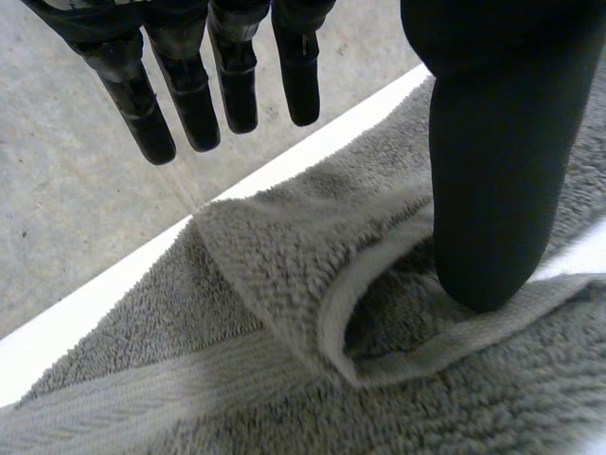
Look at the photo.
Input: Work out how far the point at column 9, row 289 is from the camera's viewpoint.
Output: about 49cm
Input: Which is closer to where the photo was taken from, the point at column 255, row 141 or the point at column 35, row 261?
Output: the point at column 35, row 261
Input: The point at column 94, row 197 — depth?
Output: about 53cm
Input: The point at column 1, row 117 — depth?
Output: about 47cm
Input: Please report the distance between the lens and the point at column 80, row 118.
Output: about 51cm
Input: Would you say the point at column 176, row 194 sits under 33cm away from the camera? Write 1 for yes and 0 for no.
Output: 0
